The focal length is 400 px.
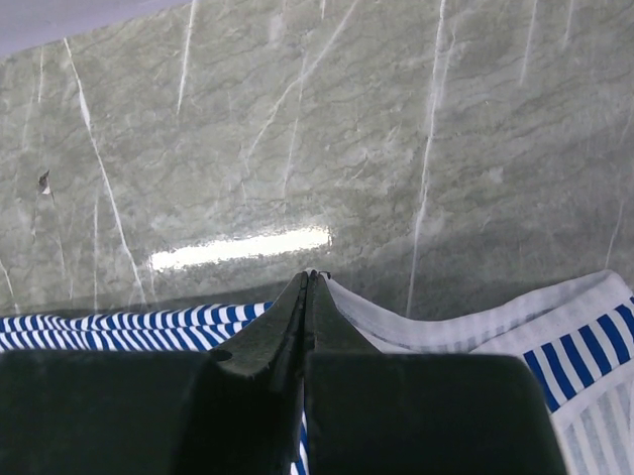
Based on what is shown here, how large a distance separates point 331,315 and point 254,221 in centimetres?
14.0

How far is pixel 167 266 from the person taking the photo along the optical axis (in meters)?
0.247

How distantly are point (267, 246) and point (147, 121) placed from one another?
108 mm

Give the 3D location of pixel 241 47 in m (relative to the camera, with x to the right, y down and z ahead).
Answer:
(-0.044, -0.110, 0.229)

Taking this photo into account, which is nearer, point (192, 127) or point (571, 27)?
point (571, 27)

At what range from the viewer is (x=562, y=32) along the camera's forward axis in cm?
19.3

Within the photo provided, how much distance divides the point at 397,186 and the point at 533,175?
6.9 cm

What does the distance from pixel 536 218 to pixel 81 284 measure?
27.7cm

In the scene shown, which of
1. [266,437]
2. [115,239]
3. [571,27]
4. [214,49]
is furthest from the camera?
[115,239]

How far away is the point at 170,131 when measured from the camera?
0.241 meters

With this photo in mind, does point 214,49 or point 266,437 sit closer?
point 266,437

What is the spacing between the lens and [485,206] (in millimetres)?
206

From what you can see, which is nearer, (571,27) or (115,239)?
(571,27)

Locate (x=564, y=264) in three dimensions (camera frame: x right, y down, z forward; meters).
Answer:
(0.126, 0.014, 0.199)

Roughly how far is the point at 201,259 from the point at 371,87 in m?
0.140

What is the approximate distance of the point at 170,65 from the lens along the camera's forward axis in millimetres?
239

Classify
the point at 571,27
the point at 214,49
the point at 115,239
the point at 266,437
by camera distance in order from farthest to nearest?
the point at 115,239, the point at 214,49, the point at 571,27, the point at 266,437

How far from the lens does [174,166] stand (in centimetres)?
24.2

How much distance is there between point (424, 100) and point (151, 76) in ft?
0.537

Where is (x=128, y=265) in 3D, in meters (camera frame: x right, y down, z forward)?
(-0.119, 0.018, 0.252)

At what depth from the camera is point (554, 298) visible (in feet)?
0.656

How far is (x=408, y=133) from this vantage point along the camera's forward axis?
212mm

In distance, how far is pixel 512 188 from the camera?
0.202 m
